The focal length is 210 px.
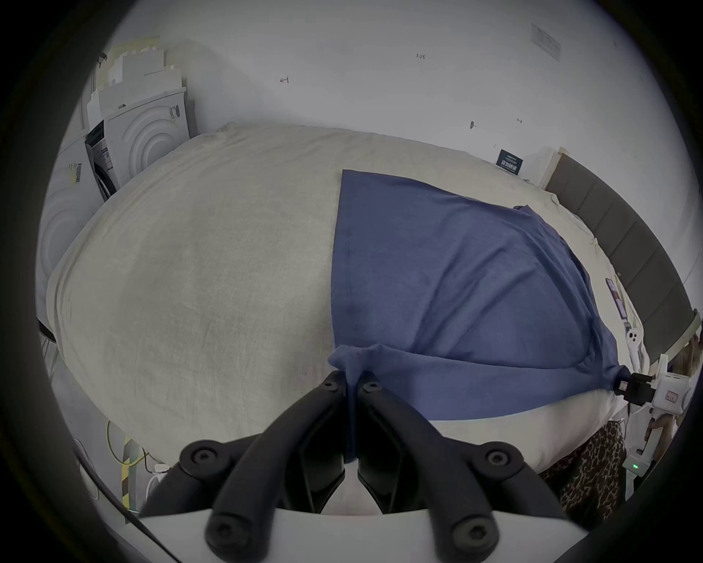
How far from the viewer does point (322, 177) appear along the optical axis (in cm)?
37.9

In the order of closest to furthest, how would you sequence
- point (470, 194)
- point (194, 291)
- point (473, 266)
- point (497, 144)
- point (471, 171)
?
point (194, 291), point (473, 266), point (470, 194), point (471, 171), point (497, 144)

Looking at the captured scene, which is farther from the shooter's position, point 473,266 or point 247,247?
point 473,266

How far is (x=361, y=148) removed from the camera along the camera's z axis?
0.55 metres

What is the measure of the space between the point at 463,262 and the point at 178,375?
0.37m

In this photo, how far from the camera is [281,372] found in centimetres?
15.9

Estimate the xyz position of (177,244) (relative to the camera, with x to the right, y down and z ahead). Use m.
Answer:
(-0.260, -0.056, 0.234)

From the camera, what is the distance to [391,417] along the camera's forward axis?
0.07 m

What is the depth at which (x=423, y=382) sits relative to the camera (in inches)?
5.80

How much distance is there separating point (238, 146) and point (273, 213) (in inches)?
19.53

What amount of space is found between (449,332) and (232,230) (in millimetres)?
309

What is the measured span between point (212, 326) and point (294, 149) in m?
0.52

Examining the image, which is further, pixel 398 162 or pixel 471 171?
pixel 471 171

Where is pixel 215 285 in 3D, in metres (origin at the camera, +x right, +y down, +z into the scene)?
(-0.154, 0.004, 0.203)

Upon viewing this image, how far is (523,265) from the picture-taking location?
29.0cm

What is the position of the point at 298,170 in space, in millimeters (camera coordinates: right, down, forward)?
(-114, -236, 393)

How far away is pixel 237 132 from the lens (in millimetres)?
676

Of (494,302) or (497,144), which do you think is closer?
(494,302)

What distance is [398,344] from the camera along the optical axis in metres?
0.19

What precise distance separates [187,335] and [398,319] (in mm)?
218

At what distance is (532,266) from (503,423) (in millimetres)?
298

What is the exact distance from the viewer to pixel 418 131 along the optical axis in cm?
83.7

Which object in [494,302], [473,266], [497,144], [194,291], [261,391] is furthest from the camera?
[497,144]
